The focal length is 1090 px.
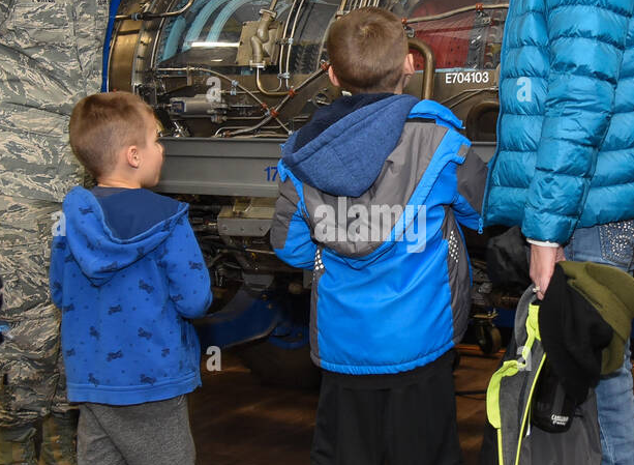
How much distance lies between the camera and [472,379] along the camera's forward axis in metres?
5.90

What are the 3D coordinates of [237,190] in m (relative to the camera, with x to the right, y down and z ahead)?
(-0.28, -0.15, 3.91)

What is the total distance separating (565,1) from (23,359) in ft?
7.17

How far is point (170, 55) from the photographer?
459cm

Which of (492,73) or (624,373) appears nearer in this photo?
(624,373)

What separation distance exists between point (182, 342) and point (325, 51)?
157 centimetres

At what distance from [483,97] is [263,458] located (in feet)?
5.83

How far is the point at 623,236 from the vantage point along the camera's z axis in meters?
2.56

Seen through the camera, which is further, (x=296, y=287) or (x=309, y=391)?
(x=309, y=391)

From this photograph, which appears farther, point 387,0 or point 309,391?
point 309,391

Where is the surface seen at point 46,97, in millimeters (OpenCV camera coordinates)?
(-901, -447, 3711)

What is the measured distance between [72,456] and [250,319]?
1385 mm

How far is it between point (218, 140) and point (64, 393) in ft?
3.43

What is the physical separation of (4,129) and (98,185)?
2.46 ft

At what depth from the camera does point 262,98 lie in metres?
4.25

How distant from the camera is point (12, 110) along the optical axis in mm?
3659

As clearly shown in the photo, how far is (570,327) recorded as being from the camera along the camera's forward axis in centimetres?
231

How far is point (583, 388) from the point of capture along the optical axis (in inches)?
93.3

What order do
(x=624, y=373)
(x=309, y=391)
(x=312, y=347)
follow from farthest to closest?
(x=309, y=391) → (x=312, y=347) → (x=624, y=373)

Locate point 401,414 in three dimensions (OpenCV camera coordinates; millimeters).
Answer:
(220, 472, 2807)

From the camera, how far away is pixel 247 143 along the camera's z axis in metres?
3.87

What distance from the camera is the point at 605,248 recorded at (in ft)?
8.34

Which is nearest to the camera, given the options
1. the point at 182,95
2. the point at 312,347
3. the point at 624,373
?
the point at 624,373
